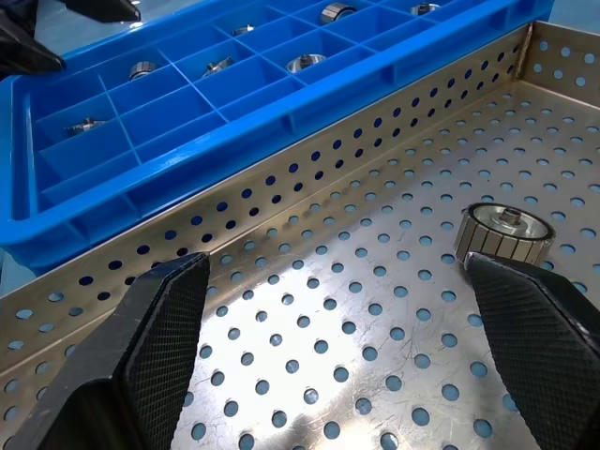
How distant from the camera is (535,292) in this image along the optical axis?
2.83 inches

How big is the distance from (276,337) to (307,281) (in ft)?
0.106

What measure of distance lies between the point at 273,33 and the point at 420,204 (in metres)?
0.218

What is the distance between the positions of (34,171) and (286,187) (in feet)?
0.495

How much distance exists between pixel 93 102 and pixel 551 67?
330mm

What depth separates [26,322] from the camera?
16.7 cm

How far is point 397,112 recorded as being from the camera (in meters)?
0.222

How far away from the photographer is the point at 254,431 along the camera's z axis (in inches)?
5.50

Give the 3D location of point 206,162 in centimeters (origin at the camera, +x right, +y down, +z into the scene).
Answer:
(-4.4, -3.2, 18.0)

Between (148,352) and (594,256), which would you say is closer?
(148,352)

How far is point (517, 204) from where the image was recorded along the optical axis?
0.188 m

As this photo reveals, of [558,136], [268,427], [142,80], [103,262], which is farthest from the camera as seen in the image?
[142,80]

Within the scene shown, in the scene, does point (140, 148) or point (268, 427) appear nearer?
point (268, 427)

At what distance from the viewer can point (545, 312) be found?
0.069m

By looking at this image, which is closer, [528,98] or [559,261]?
[559,261]

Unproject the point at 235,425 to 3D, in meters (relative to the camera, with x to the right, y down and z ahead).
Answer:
(-0.024, 0.078, 0.142)

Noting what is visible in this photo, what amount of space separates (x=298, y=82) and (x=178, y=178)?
0.112 metres

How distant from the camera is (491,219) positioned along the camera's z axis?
0.153 metres

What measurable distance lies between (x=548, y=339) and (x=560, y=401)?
1.0cm

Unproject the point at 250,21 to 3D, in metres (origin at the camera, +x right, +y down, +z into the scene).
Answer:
(-0.044, -0.201, 0.354)

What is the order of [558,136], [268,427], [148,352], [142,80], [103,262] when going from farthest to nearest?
[142,80] > [558,136] > [103,262] > [268,427] > [148,352]

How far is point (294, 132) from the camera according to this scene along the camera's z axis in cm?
19.4

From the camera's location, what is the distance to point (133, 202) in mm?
169
